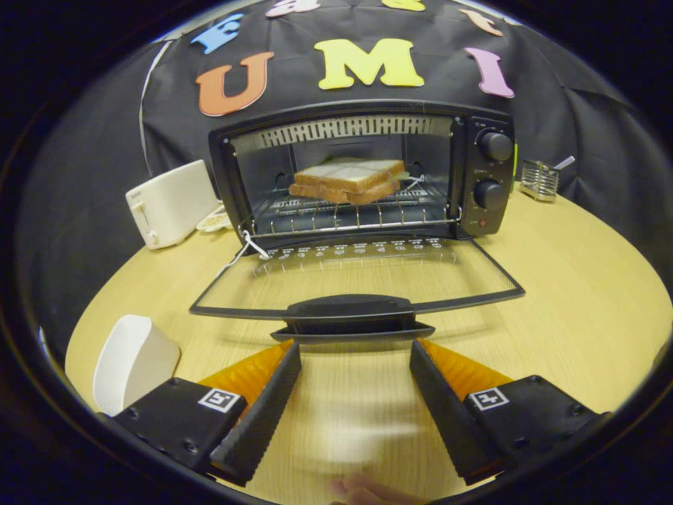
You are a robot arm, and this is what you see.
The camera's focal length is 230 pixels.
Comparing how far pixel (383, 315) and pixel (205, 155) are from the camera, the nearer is pixel (383, 315).
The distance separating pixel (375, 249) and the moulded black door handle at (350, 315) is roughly 0.16 m.
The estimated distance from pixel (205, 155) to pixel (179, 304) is 0.65 m.
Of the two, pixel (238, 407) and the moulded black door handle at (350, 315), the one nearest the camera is pixel (238, 407).
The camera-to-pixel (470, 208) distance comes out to 0.21 m.
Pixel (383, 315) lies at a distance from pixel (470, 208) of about 0.17 m.
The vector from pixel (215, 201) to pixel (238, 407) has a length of 0.54 m.
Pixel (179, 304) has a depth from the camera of 0.23 m.
